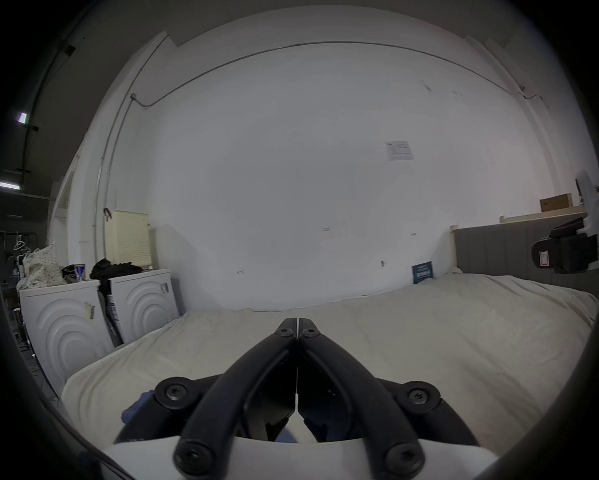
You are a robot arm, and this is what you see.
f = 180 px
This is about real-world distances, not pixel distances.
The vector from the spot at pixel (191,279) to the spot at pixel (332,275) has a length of 111cm.
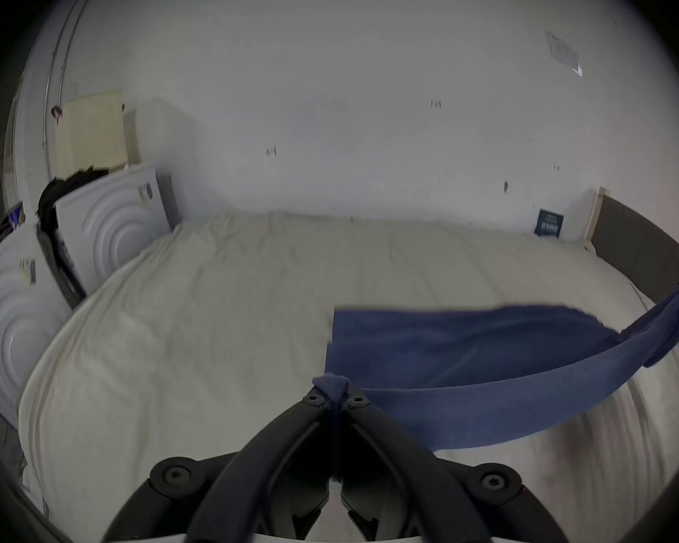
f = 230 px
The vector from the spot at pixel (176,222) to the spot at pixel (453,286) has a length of 139cm.
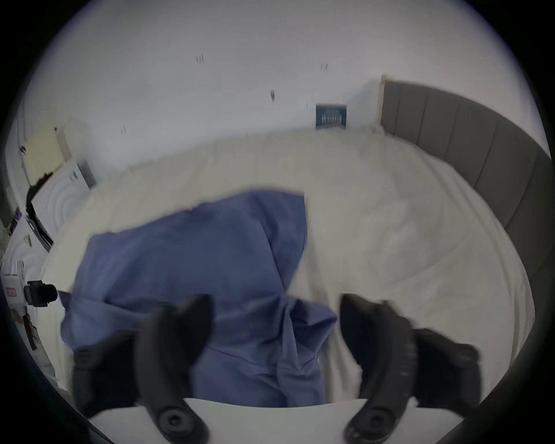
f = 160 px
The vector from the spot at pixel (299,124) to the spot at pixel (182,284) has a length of 89cm.
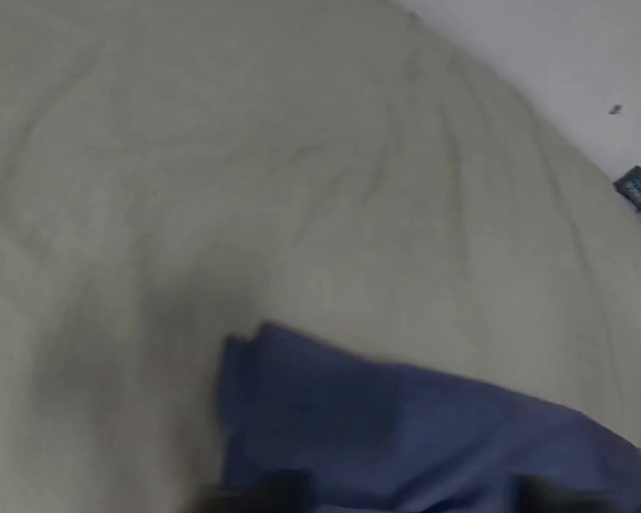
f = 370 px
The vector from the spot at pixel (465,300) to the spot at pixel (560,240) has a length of 26cm.
